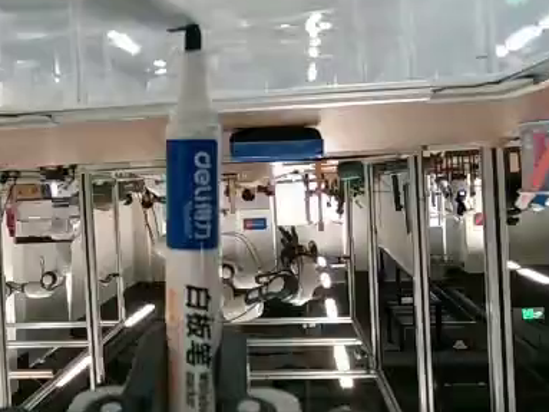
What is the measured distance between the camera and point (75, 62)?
0.619ft

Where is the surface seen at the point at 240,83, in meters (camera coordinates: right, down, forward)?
(-0.016, -0.056, 0.251)

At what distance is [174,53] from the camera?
18.6cm

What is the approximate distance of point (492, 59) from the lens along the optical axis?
23.0cm

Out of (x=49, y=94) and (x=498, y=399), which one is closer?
(x=49, y=94)

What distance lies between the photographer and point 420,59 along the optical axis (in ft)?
0.728

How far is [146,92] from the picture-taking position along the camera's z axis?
0.257 m

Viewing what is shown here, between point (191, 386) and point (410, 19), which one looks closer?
point (191, 386)

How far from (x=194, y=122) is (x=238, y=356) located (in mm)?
58

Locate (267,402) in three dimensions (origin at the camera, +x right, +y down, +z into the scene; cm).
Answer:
(-0.2, 3.9, 11.1)

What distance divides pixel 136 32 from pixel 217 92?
0.374 feet

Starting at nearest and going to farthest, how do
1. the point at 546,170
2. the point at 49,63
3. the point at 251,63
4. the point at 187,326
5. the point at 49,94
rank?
1. the point at 187,326
2. the point at 49,63
3. the point at 251,63
4. the point at 49,94
5. the point at 546,170

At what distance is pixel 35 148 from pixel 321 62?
609 mm

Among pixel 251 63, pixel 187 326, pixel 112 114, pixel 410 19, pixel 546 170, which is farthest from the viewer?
pixel 546 170

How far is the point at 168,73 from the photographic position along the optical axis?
21.8 cm

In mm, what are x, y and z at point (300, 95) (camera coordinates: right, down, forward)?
(13, -60, 300)

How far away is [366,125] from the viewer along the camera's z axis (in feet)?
2.149

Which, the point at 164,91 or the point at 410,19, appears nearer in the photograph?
the point at 410,19

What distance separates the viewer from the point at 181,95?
14.0 cm

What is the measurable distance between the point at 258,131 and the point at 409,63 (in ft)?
1.397

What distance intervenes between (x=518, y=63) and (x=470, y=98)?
7.3 cm

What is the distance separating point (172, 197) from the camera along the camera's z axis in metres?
0.138

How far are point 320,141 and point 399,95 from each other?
1.075ft
